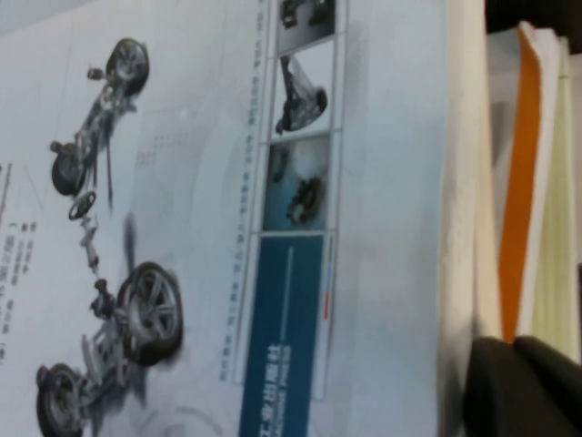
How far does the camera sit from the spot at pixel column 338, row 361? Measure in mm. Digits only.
141
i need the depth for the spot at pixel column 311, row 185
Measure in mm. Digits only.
149
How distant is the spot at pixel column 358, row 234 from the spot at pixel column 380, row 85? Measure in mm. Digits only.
41
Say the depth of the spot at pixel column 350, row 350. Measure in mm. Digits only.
141
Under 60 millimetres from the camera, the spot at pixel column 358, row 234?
no
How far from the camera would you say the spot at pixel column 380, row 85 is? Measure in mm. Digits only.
148
